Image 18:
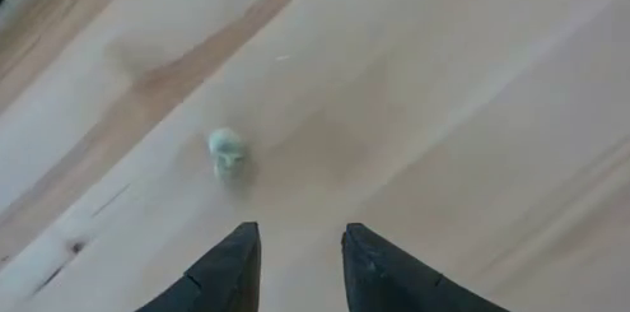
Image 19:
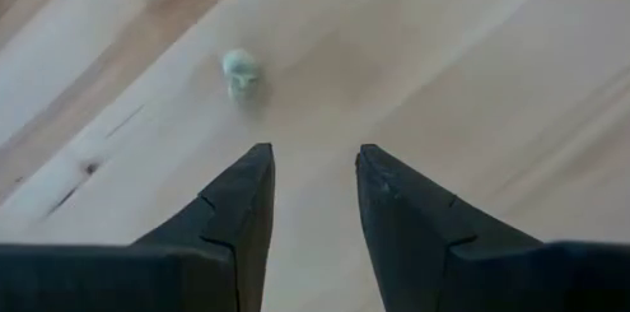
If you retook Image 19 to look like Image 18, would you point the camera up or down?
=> Up.
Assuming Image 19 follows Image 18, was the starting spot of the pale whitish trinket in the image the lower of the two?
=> Yes.
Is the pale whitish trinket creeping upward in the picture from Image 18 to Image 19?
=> Yes.
